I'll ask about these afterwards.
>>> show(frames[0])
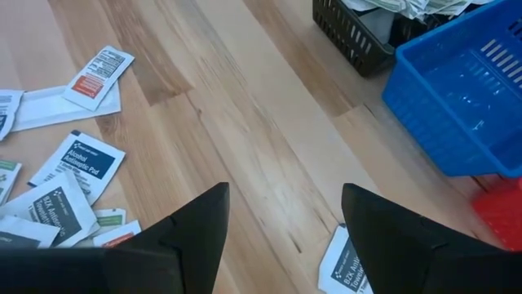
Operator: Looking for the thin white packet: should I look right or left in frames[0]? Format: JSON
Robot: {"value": "left"}
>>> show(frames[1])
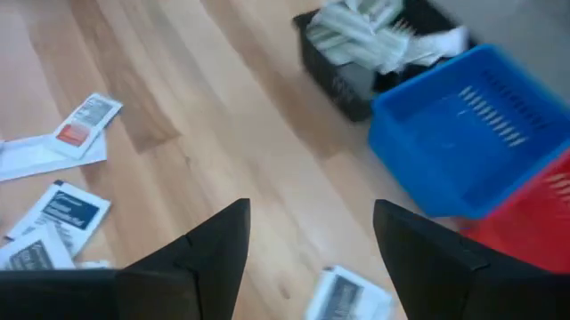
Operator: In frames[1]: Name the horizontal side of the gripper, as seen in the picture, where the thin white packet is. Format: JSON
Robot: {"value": "left"}
